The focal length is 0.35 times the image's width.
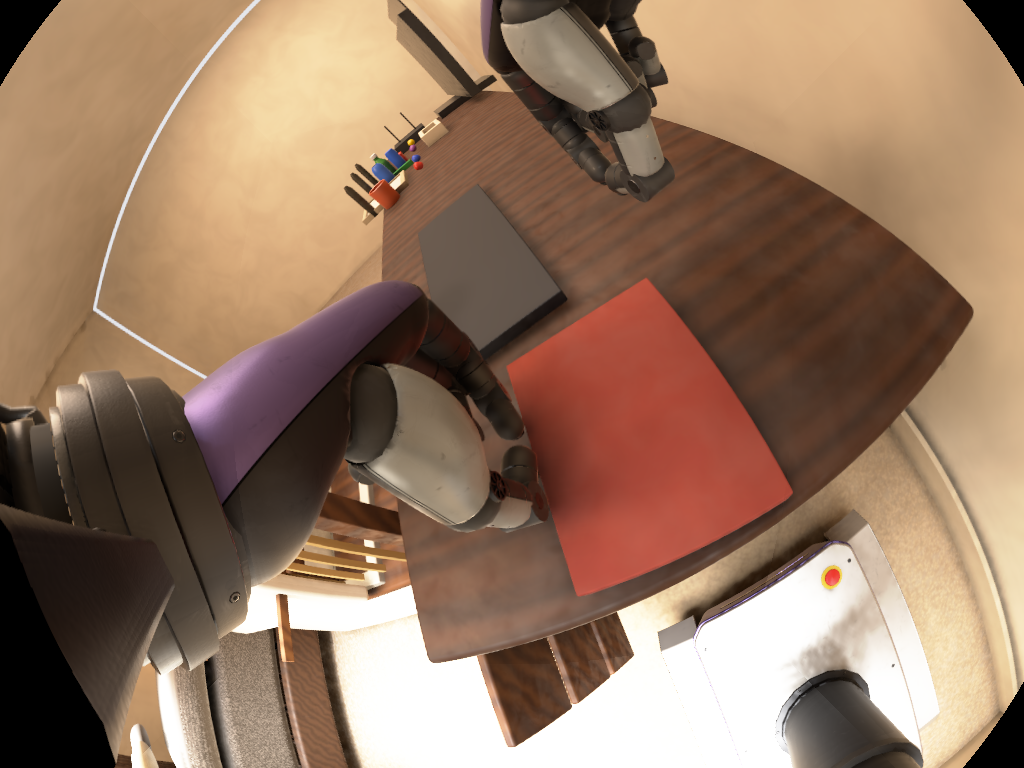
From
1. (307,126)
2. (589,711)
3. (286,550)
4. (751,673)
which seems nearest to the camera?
(286,550)

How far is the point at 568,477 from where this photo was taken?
10.26 inches

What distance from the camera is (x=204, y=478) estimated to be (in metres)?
0.06

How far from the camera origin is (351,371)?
0.12 meters

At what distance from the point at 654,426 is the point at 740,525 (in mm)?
94

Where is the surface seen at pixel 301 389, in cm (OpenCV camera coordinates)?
(-6.3, 0.2, 9.4)

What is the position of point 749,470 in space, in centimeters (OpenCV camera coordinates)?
(15.1, 5.5, 18.8)

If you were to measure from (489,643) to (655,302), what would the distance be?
0.33 meters

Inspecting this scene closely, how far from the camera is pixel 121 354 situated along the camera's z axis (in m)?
2.35

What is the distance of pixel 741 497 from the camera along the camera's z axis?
18.4cm

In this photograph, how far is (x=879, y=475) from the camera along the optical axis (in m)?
0.57

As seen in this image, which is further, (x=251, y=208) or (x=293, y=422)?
(x=251, y=208)

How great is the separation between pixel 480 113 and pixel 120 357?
467.9 centimetres

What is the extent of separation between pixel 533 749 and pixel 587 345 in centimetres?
127.5

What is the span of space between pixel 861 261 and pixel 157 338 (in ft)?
17.90

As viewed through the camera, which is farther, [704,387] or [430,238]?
[430,238]

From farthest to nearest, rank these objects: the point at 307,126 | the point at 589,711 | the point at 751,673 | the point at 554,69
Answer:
the point at 307,126 > the point at 589,711 > the point at 751,673 > the point at 554,69

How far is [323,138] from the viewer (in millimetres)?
2314

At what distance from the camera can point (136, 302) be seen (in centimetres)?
243.2

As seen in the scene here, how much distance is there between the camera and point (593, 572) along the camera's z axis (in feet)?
0.71

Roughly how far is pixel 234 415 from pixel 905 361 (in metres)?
0.38

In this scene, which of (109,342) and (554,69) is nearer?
(554,69)

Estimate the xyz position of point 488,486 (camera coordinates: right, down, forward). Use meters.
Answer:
(-0.012, 0.051, 0.171)
